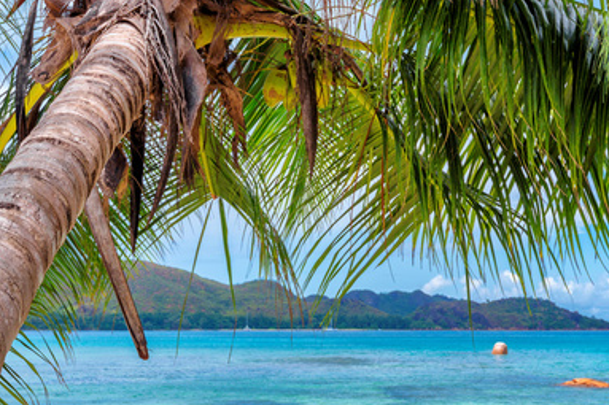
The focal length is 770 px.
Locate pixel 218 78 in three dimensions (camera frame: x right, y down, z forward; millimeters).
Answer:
(-359, -520, 3262)

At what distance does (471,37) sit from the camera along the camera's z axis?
3304 mm

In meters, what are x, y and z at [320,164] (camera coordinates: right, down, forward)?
(0.10, -0.23, 4.74)

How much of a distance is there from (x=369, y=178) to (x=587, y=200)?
4.11 ft

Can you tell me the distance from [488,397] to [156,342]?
46.0 meters

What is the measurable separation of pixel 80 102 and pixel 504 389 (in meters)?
27.2

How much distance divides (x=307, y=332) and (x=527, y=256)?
7289 cm

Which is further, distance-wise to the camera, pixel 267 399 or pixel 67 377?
pixel 67 377

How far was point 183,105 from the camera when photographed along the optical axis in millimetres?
2498

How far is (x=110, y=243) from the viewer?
2698 mm

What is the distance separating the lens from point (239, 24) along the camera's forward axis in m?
3.16

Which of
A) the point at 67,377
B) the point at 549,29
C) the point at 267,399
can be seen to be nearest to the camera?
the point at 549,29

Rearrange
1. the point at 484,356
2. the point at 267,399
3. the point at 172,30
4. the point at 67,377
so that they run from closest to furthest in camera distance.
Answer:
the point at 172,30, the point at 267,399, the point at 67,377, the point at 484,356

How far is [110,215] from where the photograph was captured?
461 centimetres

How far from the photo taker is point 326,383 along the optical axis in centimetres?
2989

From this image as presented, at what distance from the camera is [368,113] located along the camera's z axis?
4204 mm

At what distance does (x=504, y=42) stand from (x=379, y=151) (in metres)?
1.61

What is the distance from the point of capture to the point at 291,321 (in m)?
3.65

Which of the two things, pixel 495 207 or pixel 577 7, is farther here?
pixel 495 207

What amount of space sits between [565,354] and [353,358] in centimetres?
1501

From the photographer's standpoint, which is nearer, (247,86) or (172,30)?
(172,30)

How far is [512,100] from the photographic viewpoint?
3027mm

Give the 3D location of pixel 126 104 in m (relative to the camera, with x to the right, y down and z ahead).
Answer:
(-0.48, -0.26, 2.09)
